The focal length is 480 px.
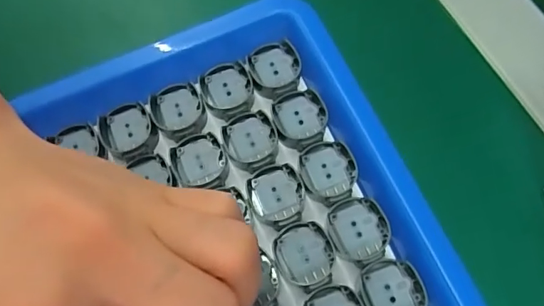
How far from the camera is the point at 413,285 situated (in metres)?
0.20

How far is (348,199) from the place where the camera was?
0.699ft

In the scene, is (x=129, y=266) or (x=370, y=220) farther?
(x=370, y=220)

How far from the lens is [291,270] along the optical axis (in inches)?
8.14

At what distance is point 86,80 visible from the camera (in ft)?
0.73

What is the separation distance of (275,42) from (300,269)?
111 millimetres

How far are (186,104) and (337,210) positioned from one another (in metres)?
0.09

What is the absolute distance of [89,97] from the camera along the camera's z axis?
0.744 ft

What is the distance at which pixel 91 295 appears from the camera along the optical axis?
0.14 metres

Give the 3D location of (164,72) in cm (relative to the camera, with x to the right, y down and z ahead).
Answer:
(-5.2, -3.9, 23.3)

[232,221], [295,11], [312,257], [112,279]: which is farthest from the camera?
[295,11]

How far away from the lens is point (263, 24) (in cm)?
23.3

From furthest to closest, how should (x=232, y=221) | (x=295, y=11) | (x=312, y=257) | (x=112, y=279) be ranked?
(x=295, y=11) → (x=312, y=257) → (x=232, y=221) → (x=112, y=279)

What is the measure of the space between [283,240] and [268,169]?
3.3 centimetres

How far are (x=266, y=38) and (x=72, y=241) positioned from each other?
0.14 meters

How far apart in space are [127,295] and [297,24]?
0.15m

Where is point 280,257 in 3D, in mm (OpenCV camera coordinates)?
(4, 46, 209)

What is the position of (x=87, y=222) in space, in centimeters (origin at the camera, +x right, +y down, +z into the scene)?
(-5.5, 2.1, 14.3)

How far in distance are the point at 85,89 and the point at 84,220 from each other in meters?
0.10

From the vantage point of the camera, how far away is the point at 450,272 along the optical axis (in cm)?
19.3

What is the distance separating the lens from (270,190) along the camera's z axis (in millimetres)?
219

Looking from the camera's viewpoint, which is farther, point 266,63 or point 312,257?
point 266,63

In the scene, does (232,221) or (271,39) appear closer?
(232,221)
